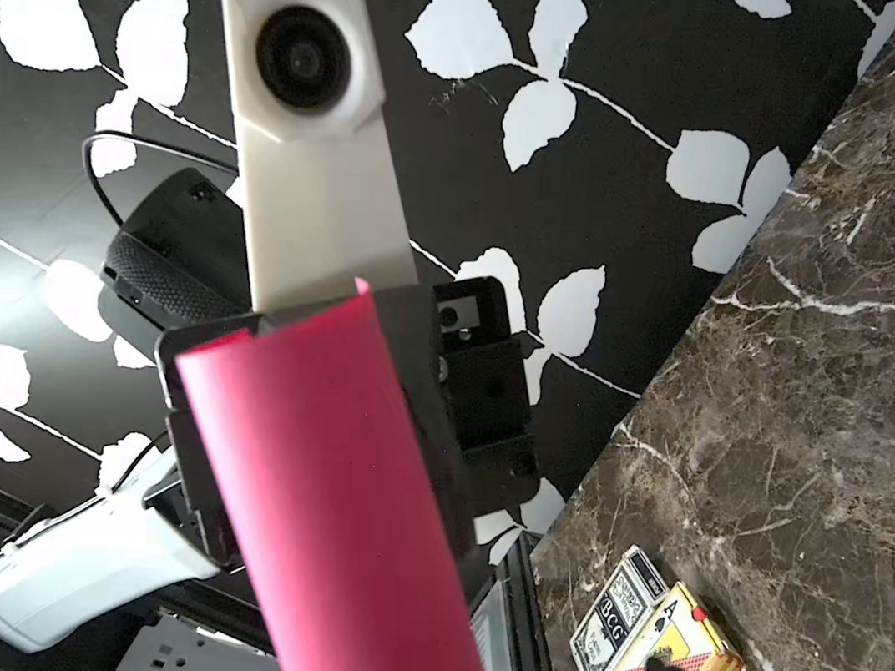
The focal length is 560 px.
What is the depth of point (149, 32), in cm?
55.4
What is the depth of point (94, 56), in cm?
56.0
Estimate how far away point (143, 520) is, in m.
0.279
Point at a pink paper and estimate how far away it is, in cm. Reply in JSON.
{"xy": [367, 573], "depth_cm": 7.4}
